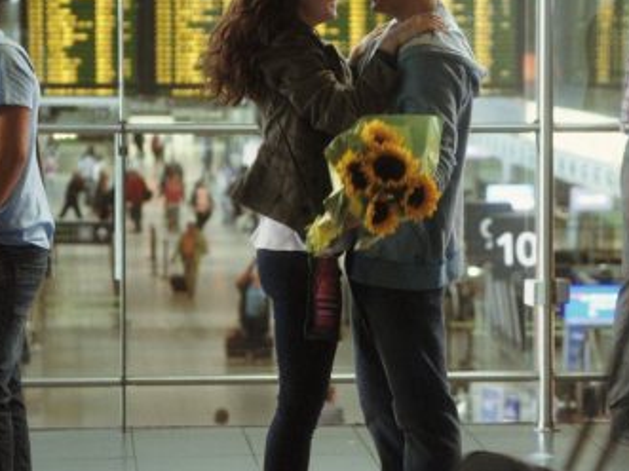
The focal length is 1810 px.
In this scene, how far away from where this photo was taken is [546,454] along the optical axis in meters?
6.58

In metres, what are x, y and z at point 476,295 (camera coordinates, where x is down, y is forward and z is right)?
(0.25, 7.47, 0.67)

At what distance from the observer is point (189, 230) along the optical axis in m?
7.55

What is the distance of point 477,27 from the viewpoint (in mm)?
7296

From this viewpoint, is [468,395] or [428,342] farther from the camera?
[468,395]

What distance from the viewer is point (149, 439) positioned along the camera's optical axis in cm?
699

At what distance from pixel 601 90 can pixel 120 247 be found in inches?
79.2

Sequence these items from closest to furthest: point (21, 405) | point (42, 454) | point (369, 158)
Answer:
point (369, 158) < point (21, 405) < point (42, 454)

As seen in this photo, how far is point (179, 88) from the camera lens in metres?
7.15

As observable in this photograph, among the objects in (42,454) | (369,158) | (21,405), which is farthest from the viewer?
(42,454)

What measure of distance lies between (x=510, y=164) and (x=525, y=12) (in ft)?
2.02

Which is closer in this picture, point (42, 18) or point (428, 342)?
point (428, 342)

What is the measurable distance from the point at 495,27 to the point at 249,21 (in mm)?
3050

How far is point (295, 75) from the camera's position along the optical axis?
14.2ft

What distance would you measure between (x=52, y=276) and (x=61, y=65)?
868 mm

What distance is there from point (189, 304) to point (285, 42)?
3.24 metres

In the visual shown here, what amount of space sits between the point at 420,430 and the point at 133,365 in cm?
303

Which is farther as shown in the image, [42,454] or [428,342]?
[42,454]

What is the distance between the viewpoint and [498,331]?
7.47 metres

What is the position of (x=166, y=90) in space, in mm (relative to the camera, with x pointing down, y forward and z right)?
(-573, 7136, -584)

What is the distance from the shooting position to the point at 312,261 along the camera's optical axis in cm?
436

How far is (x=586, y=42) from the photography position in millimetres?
7188

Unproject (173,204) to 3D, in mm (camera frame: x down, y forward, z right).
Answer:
(-128, 7397, -574)
